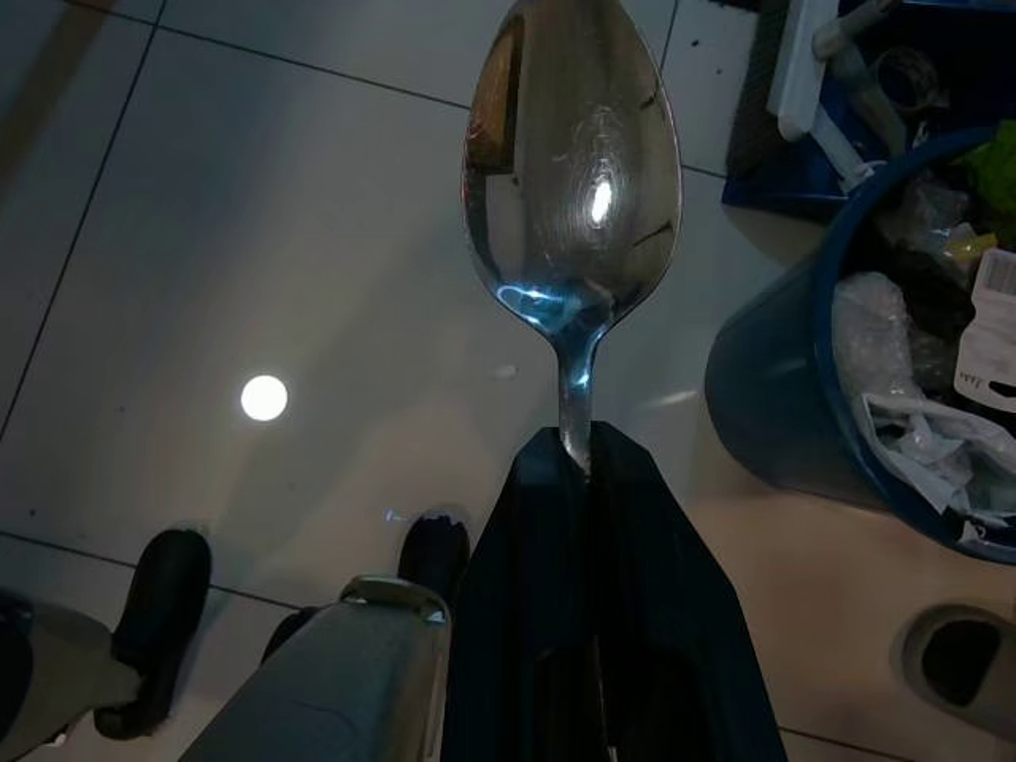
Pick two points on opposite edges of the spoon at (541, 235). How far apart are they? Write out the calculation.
Physical size ≈ 3.9 cm
Opposite edges: (467, 235), (677, 235)
Size in pixels = 677 - 467 = 210 px
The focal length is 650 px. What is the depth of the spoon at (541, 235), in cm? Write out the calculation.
Depth = focal length · physical size / size in pixels = 650 · 3.9 / 210 = 12.1 cm
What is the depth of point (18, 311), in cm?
67.8
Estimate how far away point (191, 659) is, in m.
0.640
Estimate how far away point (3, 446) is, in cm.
65.5
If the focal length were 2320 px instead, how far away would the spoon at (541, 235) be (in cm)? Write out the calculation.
Depth = focal length · physical size / size in pixels = 2320 · 3.9 / 210 = 43.1 cm
